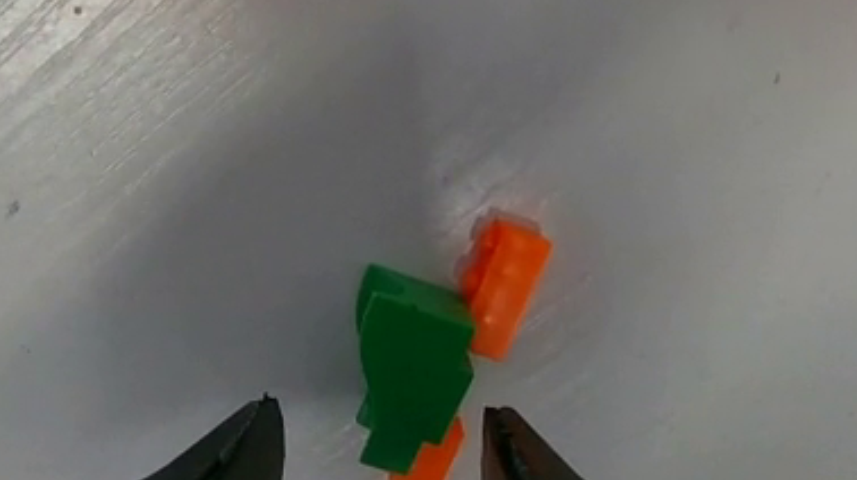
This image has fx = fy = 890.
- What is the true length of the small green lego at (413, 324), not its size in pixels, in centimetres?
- roughly 3.3 centimeters
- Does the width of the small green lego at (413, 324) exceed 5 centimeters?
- no
